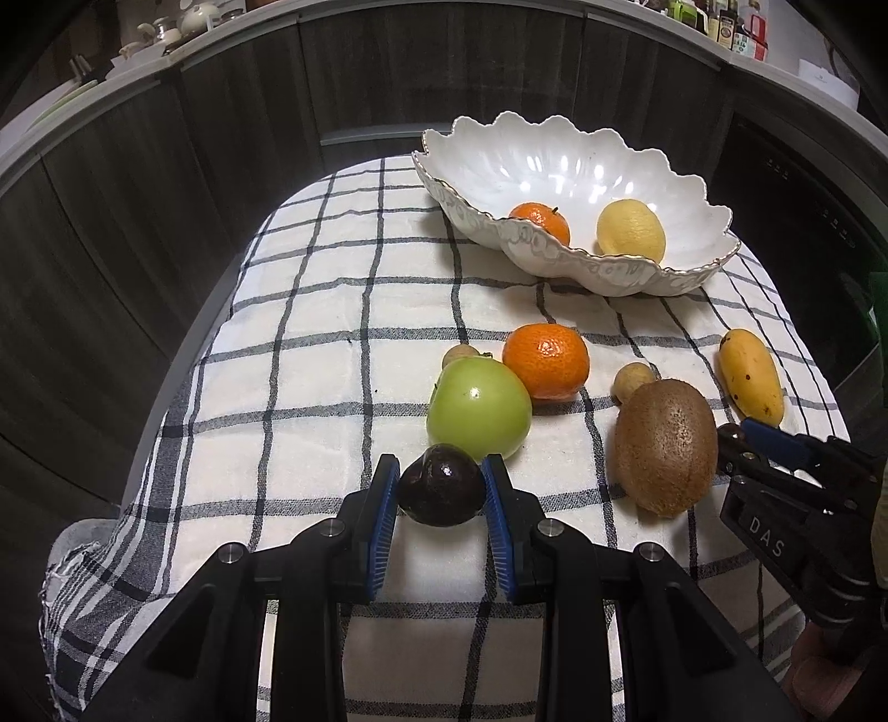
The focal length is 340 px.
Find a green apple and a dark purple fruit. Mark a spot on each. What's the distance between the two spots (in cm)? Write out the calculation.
Green apple: pixel (478, 412), depth ≈ 13.3 cm
Dark purple fruit: pixel (440, 493), depth ≈ 10.4 cm
Offset in the image plane ≈ 2.7 cm
Depth offset = 13.3 − 10.4 = 2.9 cm
Straight-line distance = √(offset in the image plane² + depth offset²) = √(2.7² + 2.9²) = 4.0 cm
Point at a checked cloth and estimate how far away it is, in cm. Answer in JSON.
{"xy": [310, 345], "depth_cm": 20.5}
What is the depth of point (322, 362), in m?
0.198
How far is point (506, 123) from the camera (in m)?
0.298
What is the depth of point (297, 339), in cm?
20.8
